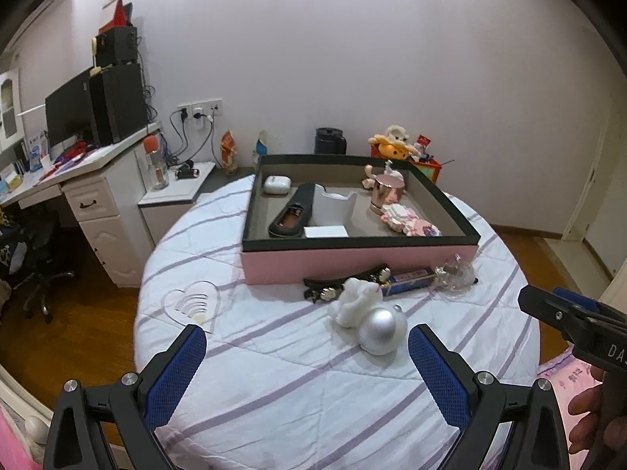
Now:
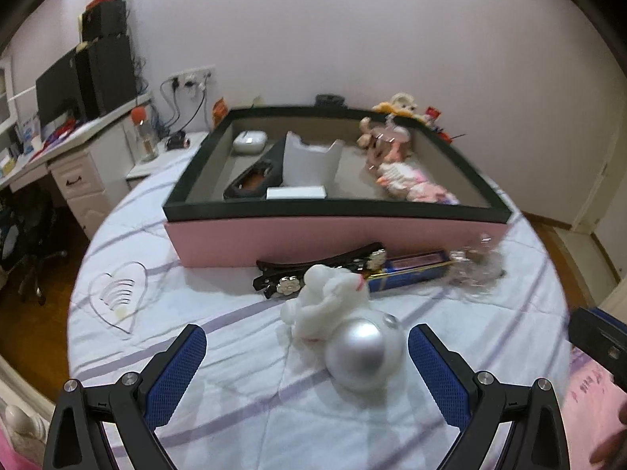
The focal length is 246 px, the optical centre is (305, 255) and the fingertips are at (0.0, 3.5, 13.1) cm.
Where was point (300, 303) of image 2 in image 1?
[341, 302]
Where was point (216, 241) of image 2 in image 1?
[277, 265]
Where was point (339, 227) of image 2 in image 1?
[358, 255]
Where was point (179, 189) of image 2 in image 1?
[246, 229]
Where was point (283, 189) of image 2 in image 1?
[315, 228]
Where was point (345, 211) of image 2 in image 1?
[362, 244]
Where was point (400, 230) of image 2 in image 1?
[399, 255]
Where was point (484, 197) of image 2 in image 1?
[460, 228]
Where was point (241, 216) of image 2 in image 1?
[292, 249]
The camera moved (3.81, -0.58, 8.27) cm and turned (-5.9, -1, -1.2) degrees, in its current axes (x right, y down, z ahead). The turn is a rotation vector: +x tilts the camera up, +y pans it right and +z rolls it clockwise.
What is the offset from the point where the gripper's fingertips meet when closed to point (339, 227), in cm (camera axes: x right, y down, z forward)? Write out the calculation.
Same point in image 1: (358, 255)
Lens distortion: too large to triangulate
Estimated depth ≈ 15.6 cm
Right of the camera = (x - centre x) · depth / focal length = (339 - 305) · 15.6 / 246 = 2.2 cm
Down from the camera = (y - centre y) · depth / focal length = (227 - 255) · 15.6 / 246 = -1.8 cm
Offset = (right, down, depth) - fingertips = (2.2, -1.8, 15.6) - (0.0, 3.5, 13.1) = (2.2, -5.3, 2.5) cm
Is that point where the fingertips would close? no
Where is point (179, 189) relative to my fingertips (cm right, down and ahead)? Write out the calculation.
Same point in image 1: (246, 229)
Lens distortion: too large to triangulate
Estimated depth ≈ 16.0 cm
Right of the camera ≈ -9.3 cm
Down from the camera ≈ -4.9 cm
Offset = (right, down, depth) - fingertips = (-9.3, -4.9, 16.0) - (0.0, 3.5, 13.1) = (-9.3, -8.4, 2.9) cm
Is that point where the fingertips would close? no
